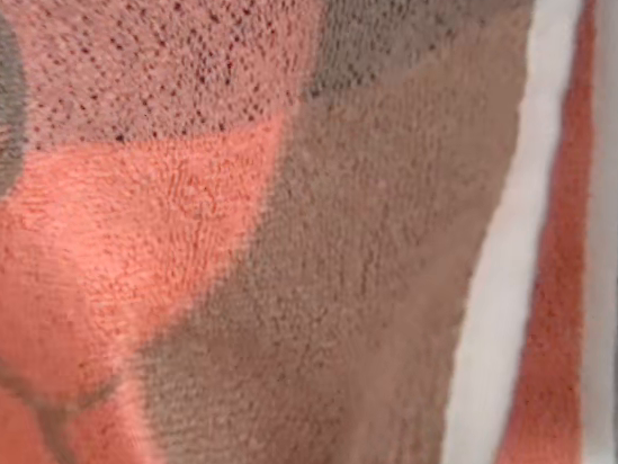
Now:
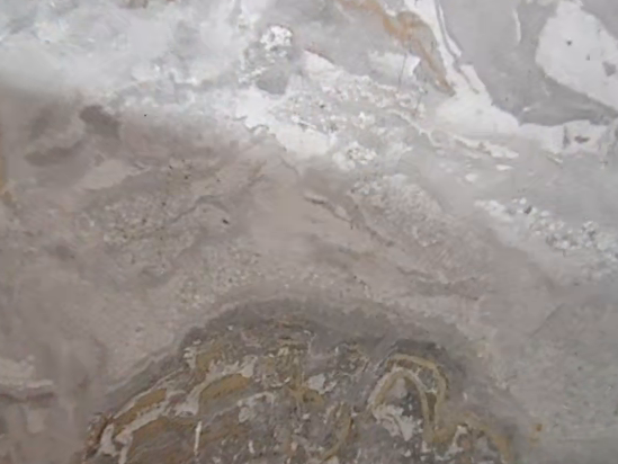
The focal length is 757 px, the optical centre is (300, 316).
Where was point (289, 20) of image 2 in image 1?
out of view
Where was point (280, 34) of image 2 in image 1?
out of view
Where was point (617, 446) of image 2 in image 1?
out of view
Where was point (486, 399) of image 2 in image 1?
out of view
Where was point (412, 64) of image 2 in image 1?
out of view
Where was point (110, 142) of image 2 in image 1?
out of view
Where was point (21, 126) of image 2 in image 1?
out of view
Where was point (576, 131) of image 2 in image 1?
out of view
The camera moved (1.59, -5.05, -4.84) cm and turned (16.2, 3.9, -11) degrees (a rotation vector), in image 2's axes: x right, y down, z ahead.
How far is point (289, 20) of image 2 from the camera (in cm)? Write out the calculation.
Match in image 1: out of view, so can't triangulate
Depth by eye ~ 22.7 cm
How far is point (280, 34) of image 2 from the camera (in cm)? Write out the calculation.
Match in image 1: out of view, so can't triangulate
Depth by eye ~ 22.7 cm
